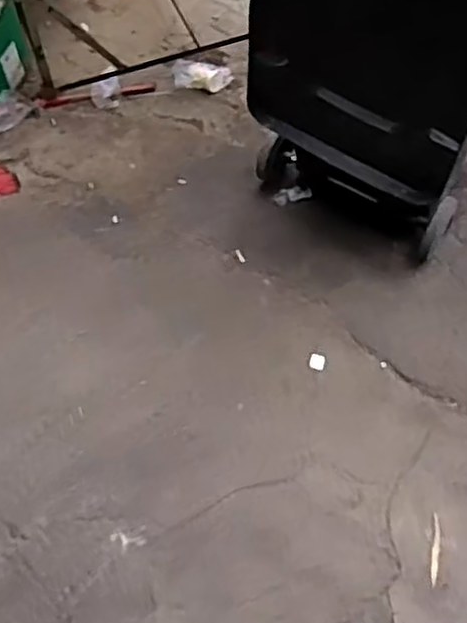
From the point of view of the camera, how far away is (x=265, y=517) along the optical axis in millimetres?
1710

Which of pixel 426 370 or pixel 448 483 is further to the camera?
pixel 426 370

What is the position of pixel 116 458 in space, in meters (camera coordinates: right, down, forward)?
(-0.267, 0.320, 1.738)

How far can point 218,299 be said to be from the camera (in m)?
2.010

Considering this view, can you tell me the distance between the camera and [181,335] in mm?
1942

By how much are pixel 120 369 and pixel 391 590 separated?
771 millimetres

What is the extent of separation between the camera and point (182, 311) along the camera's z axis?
78.10 inches

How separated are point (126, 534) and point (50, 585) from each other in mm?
175

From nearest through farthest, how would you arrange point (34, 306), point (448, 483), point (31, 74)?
point (448, 483), point (34, 306), point (31, 74)

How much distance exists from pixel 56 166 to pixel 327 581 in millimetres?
1421

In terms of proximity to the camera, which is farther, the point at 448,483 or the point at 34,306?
the point at 34,306

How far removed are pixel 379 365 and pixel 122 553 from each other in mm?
772

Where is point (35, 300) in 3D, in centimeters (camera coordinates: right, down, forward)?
(-53.0, -3.7, 196.1)

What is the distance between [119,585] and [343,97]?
1.177 m

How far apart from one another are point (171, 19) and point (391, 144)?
1.317 m

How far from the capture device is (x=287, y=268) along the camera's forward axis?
2083 mm

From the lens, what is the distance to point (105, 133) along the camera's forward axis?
2.386m

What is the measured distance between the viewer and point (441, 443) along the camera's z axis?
182.3cm

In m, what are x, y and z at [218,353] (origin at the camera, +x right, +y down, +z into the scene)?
(-0.040, 0.097, 1.918)

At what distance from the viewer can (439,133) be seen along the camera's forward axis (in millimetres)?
1584

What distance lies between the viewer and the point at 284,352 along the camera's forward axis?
76.15 inches

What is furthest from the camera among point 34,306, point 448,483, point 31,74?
point 31,74
